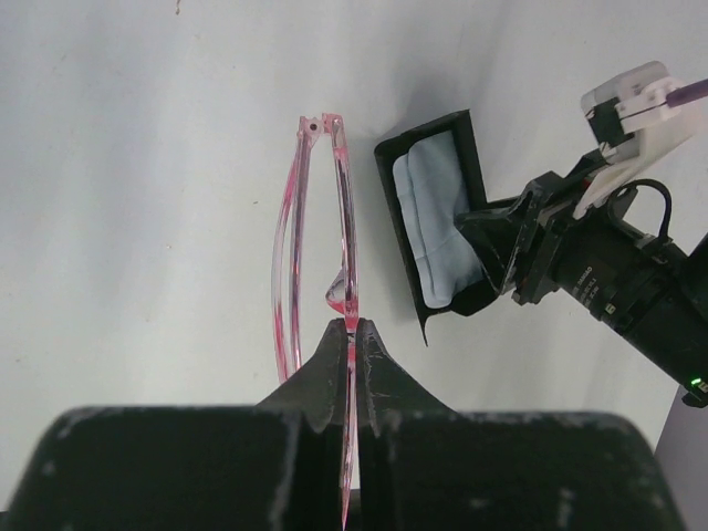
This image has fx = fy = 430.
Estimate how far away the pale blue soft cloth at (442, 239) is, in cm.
36.1
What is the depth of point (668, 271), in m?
0.237
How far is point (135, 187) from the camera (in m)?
0.245
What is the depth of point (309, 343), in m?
0.325
